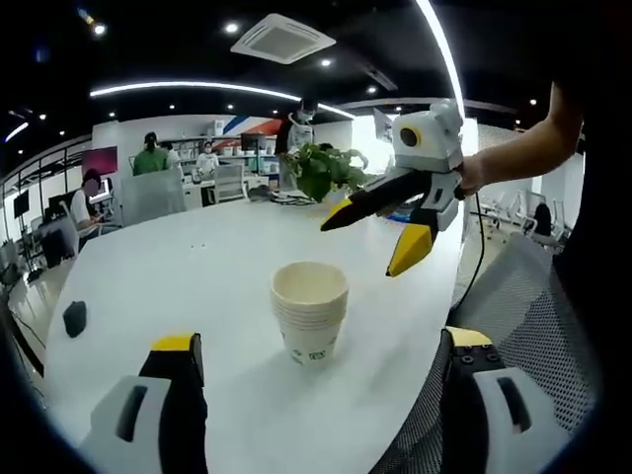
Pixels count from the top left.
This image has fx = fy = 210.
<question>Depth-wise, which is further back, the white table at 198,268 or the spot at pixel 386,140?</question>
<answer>spot at pixel 386,140</answer>
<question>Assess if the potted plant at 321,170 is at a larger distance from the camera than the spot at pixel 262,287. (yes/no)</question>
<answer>Yes</answer>
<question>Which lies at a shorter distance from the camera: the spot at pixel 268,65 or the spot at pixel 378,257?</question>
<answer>spot at pixel 378,257</answer>
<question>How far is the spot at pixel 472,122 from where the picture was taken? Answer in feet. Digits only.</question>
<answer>12.1</answer>
